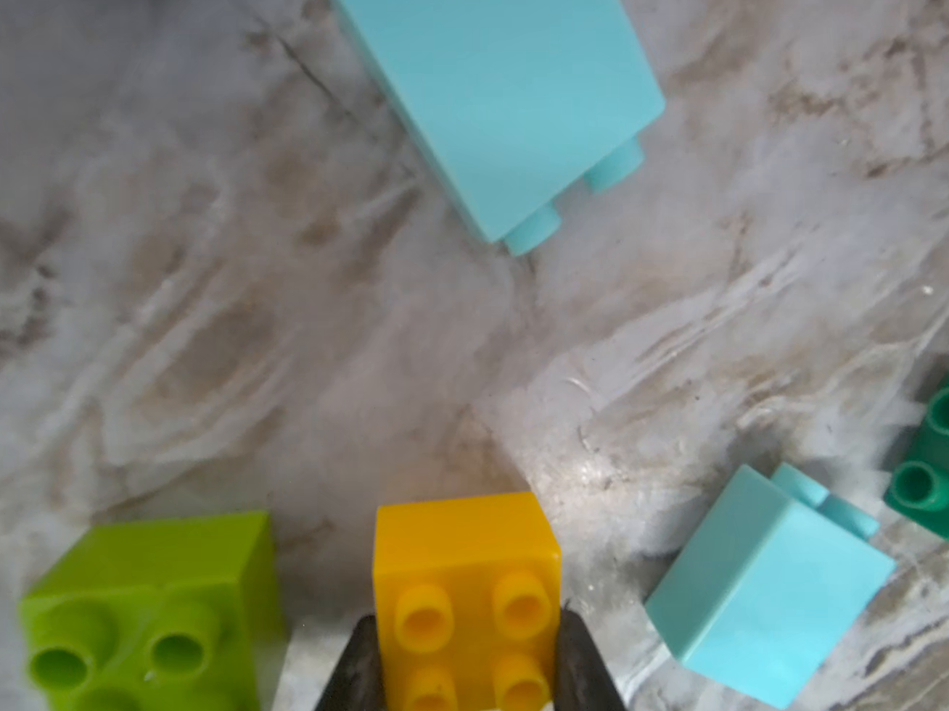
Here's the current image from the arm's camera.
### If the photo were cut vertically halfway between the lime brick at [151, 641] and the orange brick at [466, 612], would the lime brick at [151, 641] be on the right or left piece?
left

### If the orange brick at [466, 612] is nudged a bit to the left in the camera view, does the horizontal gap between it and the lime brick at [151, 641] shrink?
yes

